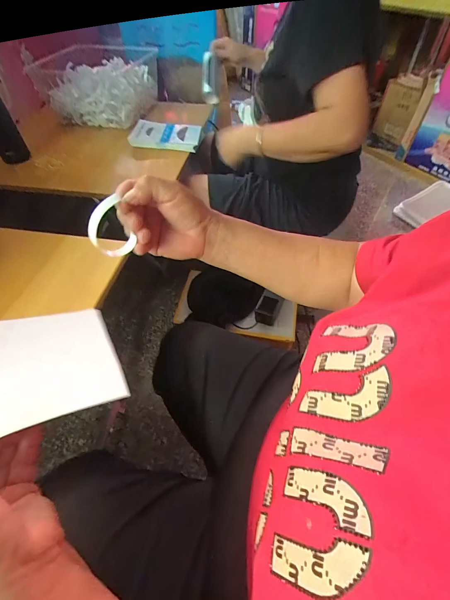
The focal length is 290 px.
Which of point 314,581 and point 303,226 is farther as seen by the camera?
point 303,226

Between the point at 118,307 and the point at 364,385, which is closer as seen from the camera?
the point at 364,385

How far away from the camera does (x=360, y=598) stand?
0.107 meters

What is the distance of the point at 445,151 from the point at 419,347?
2.325 metres

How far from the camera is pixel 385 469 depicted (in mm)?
140

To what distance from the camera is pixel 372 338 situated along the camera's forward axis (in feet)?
0.627

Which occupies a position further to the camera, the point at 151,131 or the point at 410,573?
the point at 151,131

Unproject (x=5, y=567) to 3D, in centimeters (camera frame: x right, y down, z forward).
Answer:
(-12.7, 15.5, 16.7)

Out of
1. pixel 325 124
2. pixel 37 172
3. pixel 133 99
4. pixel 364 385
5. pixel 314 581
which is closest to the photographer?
pixel 314 581

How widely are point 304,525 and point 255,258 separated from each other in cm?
22.8

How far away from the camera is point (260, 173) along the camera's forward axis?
0.813 meters

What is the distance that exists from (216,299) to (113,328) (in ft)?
1.501

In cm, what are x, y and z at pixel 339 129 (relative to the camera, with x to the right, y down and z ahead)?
(24.0, -35.8, 60.1)

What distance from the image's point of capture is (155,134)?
30.42 inches

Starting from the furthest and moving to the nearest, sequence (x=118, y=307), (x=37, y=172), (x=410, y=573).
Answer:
(x=118, y=307) > (x=37, y=172) > (x=410, y=573)

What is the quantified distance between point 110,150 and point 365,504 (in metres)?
1.105

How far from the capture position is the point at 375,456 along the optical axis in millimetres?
149

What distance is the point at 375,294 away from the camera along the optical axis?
0.792ft

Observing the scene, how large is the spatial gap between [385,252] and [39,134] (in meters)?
1.103

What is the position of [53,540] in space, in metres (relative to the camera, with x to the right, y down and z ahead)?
(-0.116, 0.162, 0.194)

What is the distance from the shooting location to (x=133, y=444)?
796 mm

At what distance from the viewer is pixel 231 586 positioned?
300mm

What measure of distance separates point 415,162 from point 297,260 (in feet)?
7.212
